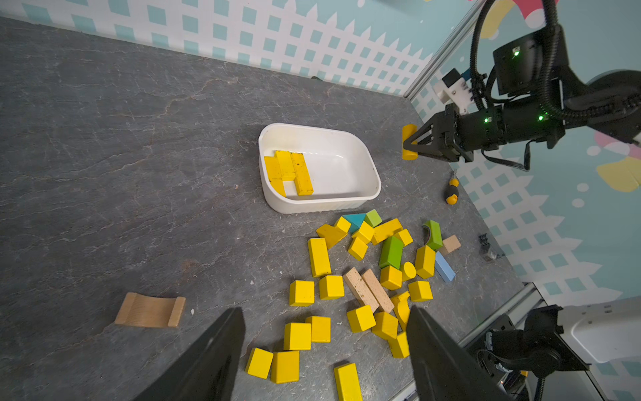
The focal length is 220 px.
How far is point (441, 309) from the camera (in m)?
0.465
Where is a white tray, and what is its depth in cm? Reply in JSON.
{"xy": [346, 181], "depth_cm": 51.8}
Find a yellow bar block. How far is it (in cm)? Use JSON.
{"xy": [301, 180], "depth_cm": 44.4}
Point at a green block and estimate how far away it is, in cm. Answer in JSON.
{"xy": [392, 245], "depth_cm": 45.1}
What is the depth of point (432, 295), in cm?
43.2
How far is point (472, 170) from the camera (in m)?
0.761
